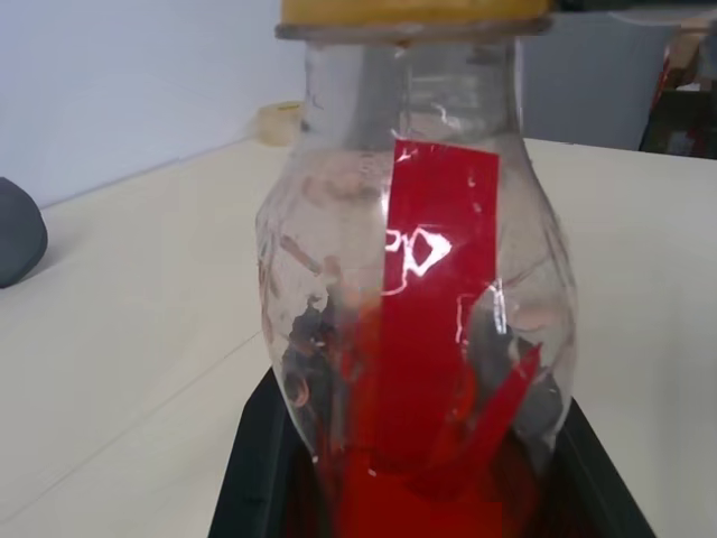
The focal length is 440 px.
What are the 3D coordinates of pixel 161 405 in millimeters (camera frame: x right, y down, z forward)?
(-121, 84, 272)

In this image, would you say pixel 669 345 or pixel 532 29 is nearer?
pixel 532 29

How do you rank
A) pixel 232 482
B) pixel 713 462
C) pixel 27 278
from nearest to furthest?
pixel 232 482 < pixel 713 462 < pixel 27 278

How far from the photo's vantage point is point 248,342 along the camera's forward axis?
1.032ft

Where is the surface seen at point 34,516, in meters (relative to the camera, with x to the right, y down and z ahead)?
(-0.161, 0.123, 0.218)

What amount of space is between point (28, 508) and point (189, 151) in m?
0.589

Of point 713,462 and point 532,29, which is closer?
point 532,29

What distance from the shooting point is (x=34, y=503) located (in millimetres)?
223

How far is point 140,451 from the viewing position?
246mm

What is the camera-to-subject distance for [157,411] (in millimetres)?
268

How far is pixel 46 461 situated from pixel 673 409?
0.348 m

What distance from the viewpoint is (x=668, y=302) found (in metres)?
0.310

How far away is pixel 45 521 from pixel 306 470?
0.233 meters

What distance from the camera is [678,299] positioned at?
31.1cm

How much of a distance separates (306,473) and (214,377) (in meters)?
0.248

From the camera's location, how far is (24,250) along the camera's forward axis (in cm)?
39.4

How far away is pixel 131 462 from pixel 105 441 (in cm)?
2.6

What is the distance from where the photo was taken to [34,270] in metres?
0.421

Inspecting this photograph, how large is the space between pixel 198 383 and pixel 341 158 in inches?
10.26

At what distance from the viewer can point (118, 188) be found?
605mm

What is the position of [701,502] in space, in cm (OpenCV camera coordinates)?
(15.7, 10.6, 19.9)

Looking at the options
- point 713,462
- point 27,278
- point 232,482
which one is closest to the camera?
point 232,482
